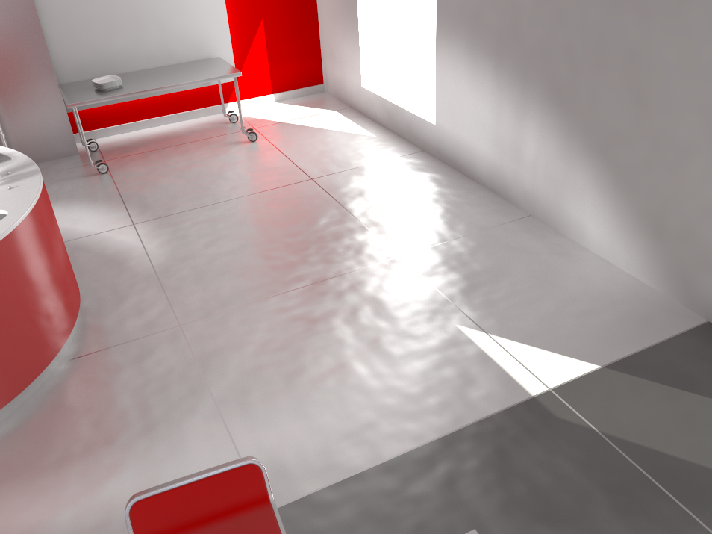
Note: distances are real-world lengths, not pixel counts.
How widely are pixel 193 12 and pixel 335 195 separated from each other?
2.59m

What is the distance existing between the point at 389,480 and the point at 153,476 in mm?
1054

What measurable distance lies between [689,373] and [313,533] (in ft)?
6.68

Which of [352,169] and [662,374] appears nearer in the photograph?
[662,374]

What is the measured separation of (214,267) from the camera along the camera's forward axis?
4477 mm

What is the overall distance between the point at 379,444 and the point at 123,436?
123 centimetres

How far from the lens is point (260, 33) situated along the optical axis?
707 centimetres

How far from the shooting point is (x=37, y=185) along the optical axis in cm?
361

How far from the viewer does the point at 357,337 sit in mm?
3735

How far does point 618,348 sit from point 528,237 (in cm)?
124

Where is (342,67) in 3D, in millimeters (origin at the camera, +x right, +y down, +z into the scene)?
(-140, -2131, 7063)

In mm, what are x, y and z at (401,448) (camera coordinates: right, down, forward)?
(205, 826, 3021)

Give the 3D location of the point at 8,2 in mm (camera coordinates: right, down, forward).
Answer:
(-2968, -2257, 5613)

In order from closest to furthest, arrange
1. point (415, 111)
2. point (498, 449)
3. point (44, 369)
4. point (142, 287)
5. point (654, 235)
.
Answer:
1. point (498, 449)
2. point (44, 369)
3. point (654, 235)
4. point (142, 287)
5. point (415, 111)

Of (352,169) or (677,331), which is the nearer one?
(677,331)

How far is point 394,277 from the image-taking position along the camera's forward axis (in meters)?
4.24

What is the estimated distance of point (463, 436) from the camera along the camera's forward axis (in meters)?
3.06

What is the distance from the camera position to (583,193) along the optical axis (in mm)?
4290

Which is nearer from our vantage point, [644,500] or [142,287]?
[644,500]

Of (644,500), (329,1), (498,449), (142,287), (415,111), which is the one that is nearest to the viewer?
(644,500)

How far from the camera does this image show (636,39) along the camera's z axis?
11.8 feet

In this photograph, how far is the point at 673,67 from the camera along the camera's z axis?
11.2 feet

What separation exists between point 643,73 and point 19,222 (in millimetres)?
3352
